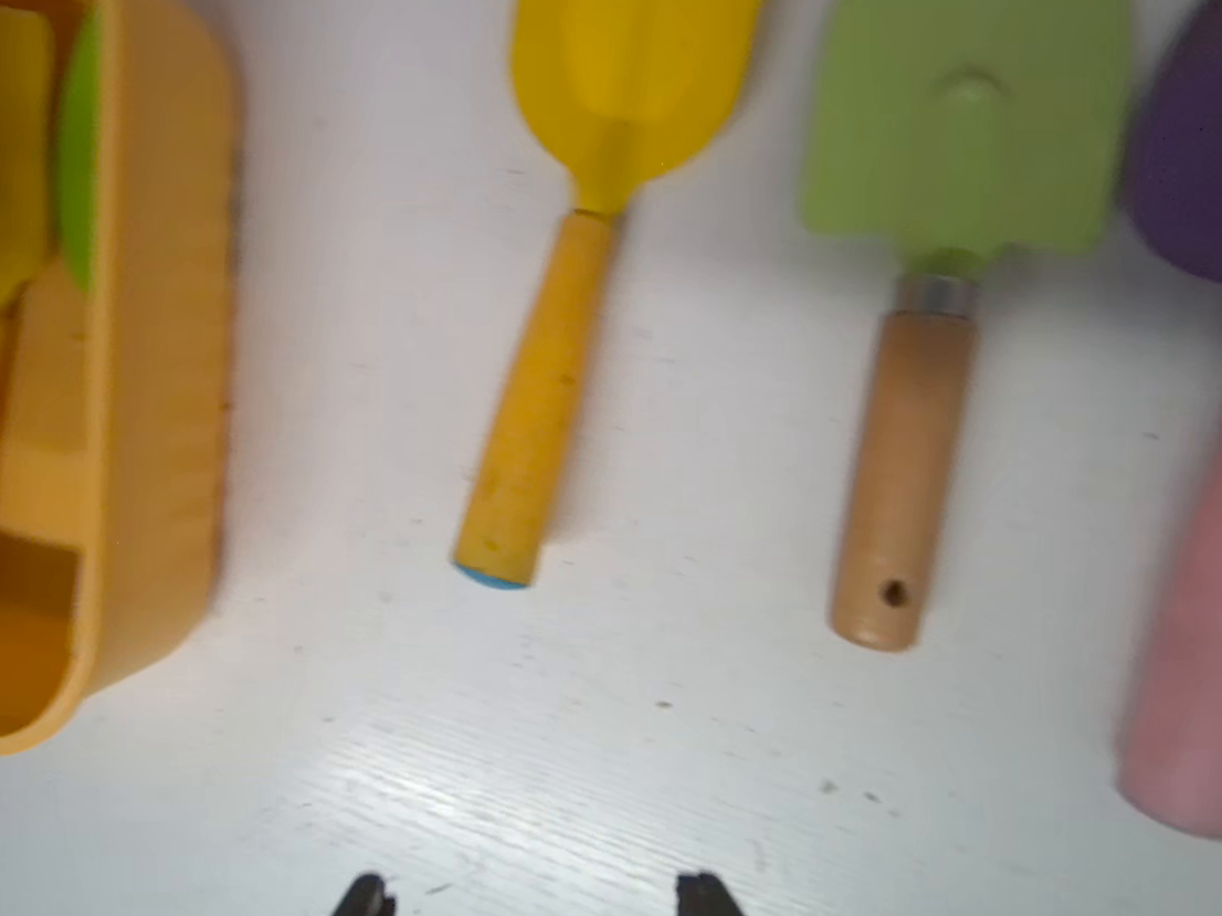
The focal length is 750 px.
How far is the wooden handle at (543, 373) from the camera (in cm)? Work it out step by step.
Actual size ≈ 10.1 cm
Edge pixels: (488, 583), (586, 214)
Size in pixels = sqrt((586 - 488)^2 + (583 - 214)^2) = 382 px
Depth = focal length * actual size / size in pixels = 750 * 10.1 / 382 = 19.8 cm
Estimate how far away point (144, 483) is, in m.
0.225
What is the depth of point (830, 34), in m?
0.196
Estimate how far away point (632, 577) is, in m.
0.227
